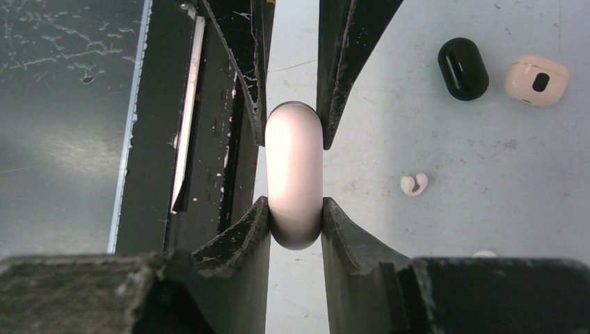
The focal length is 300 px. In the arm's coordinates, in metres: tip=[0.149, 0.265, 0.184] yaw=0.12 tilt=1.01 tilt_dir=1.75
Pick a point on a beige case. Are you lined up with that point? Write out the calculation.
Beige case: at (531, 65)
Spot straight below the gripper: (296, 203)
Gap right in the picture ≈ 0.219 m
Gap up in the picture ≈ 0.133 m
Picture right, in the arm's axes = (cos(yaw), sin(yaw)) = (cos(0.12), sin(0.12)) = (0.993, 0.120)
Picture up, in the arm's axes = (-sin(yaw), cos(yaw)) = (-0.120, 0.993)
Move = gap right · picture right + gap up · picture up = 0.219 · (0.993, 0.120) + 0.133 · (-0.120, 0.993) = (0.202, 0.158) m
New position = tip + move = (0.149, 0.265) + (0.202, 0.158) = (0.351, 0.423) m
Distance to move = √(0.202² + 0.158²) = 0.256 m
Lined up (within 0.02 m)? 0.256 ≥ 0.02, so no
